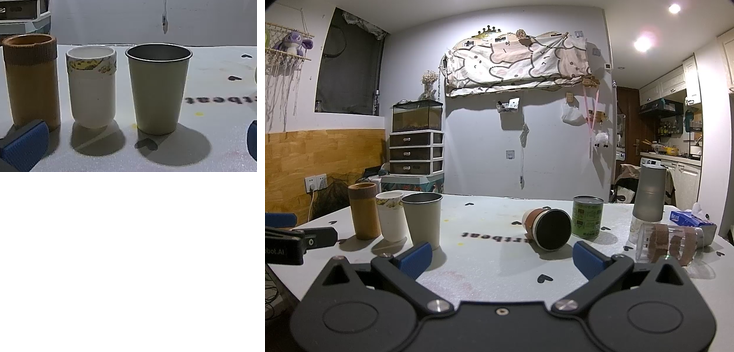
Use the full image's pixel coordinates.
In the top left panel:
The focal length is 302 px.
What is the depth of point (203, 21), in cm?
138.9
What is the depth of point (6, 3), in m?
1.147
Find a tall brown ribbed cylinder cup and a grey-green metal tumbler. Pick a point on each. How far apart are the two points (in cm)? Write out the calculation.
Tall brown ribbed cylinder cup: at (31, 79), depth ~ 34.8 cm
Grey-green metal tumbler: at (158, 87), depth ~ 35.6 cm
Difference in the image plane ~ 15.5 cm
Depth difference = 35.6 - 34.8 = 0.8 cm
Distance = sqrt(difference in the image plane**2 + depth difference**2) = sqrt(15.5**2 + 0.8**2) = 15.5 cm
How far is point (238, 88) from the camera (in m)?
0.528
